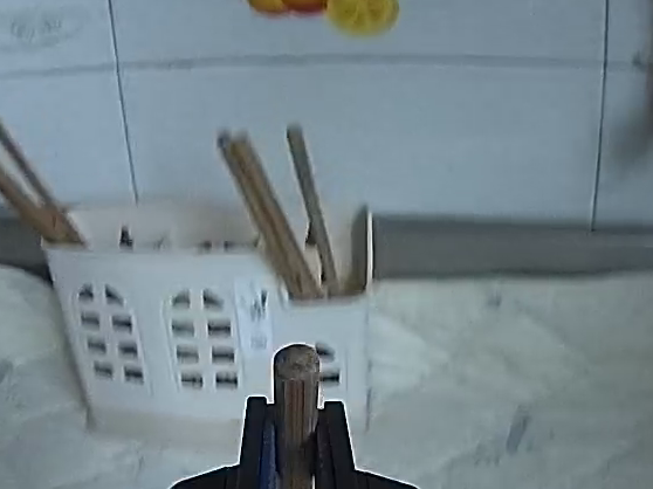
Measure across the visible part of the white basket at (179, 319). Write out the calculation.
True size ≈ 18.7 cm
Edges: (64, 320), (366, 328)
Size in the image = sqrt((366 - 64)^2 + (328 - 320)^2) = 302 px
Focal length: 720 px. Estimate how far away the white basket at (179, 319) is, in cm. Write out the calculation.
Distance = focal length * true size / size in the image = 720 * 18.7 / 302 = 44.6 cm
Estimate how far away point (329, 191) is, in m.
0.500
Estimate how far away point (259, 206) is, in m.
0.340
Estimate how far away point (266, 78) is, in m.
0.475
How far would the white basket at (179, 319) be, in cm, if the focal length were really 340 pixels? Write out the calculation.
Distance = focal length * true size / size in the image = 340 * 18.7 / 302 = 21.1 cm
